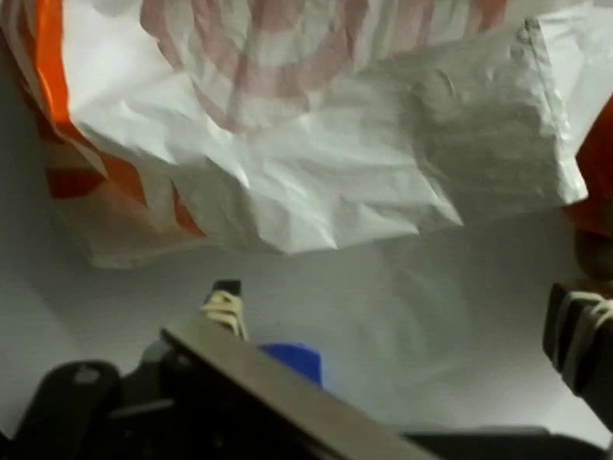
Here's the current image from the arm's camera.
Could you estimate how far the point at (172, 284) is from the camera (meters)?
0.489 m
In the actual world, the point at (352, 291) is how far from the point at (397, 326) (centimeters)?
4.4 cm
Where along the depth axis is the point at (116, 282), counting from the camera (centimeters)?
50.6 cm
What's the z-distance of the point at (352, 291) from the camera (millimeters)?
446 mm
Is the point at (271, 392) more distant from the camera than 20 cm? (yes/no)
No
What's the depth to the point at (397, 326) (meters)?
0.446 m
